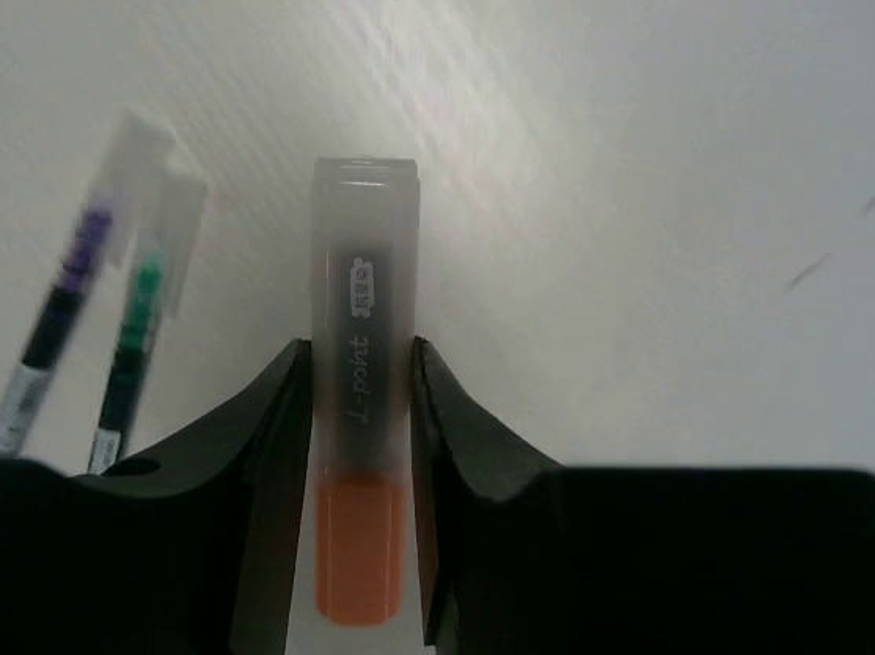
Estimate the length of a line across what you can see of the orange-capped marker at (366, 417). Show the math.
Actual span ≈ 11.6 cm
Edge pixels: (366, 161), (366, 625)
Apparent span = 625 - 161 = 464 px
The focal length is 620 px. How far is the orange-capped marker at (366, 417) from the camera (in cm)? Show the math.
Distance from the camera = focal length · actual span / apparent span = 620 · 11.6 / 464 = 15.5 cm
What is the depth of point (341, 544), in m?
0.15
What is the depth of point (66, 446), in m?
0.20
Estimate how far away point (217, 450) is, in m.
0.08
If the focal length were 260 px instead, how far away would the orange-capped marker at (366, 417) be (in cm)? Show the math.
Distance from the camera = focal length · actual span / apparent span = 260 · 11.6 / 464 = 6.5 cm
